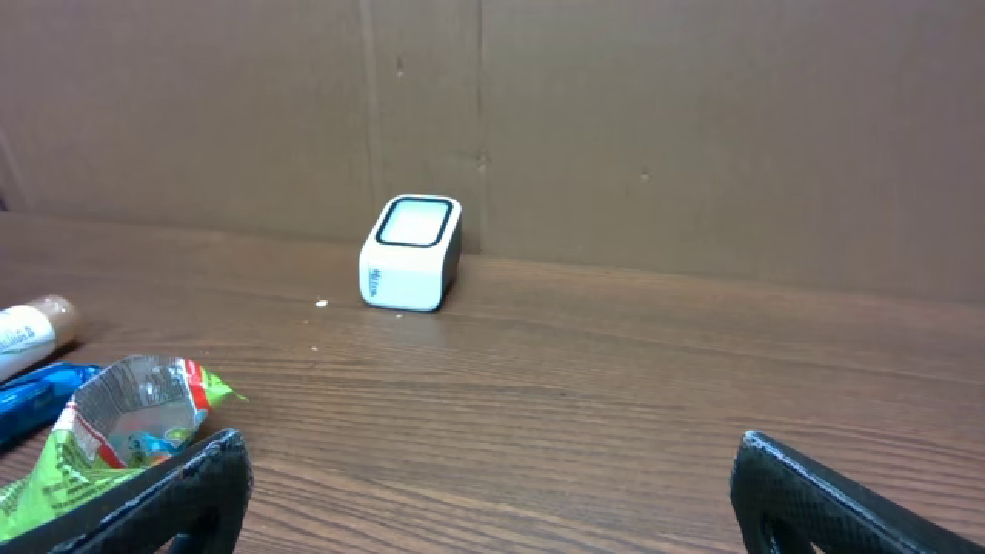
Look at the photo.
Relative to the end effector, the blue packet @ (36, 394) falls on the left.
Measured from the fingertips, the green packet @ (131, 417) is 0.311 m away.
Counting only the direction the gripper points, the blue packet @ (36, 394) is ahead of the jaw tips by 0.210 m.
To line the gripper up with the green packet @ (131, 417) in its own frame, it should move 0.222 m left and 0.137 m down.
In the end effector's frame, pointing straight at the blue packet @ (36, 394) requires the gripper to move down.
